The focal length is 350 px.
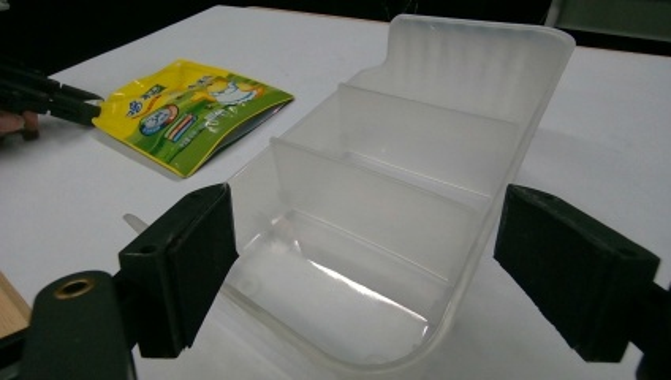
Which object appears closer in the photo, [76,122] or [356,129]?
[356,129]

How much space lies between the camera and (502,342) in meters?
0.172

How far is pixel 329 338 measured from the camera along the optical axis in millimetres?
182

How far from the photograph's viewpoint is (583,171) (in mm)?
248

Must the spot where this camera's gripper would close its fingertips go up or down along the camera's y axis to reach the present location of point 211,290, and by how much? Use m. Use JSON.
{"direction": "down", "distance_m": 0.018}

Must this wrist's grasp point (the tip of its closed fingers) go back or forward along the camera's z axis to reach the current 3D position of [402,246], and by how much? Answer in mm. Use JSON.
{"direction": "forward", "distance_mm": 89}

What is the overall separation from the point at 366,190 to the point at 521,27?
148 millimetres

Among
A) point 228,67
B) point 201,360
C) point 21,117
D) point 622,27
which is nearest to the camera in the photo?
point 201,360

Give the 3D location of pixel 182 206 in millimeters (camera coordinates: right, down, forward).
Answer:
(-36, 4, 82)

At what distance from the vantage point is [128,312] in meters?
0.062

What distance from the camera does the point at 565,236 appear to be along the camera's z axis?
0.076 m

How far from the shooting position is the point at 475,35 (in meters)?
0.231

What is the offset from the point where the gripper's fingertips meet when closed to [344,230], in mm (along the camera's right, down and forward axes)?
(-3, 20, 116)

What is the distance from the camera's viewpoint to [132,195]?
0.933 feet

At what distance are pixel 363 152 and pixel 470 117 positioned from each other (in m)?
0.097

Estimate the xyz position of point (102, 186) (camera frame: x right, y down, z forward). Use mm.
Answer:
(-202, -3, 297)

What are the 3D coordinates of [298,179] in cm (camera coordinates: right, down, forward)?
(-2.3, -0.6, 22.0)

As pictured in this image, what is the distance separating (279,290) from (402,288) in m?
0.072

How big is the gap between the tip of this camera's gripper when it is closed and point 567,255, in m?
0.057

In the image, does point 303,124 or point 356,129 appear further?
point 356,129

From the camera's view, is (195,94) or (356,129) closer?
(356,129)

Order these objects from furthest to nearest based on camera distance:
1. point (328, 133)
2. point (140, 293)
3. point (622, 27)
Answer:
point (622, 27) > point (328, 133) > point (140, 293)

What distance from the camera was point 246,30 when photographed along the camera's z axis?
0.534m

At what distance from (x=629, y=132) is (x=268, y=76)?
0.356 meters

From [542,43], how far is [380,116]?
109 millimetres

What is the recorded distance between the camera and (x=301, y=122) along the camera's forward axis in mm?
236

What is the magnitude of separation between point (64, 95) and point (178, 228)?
39.4cm
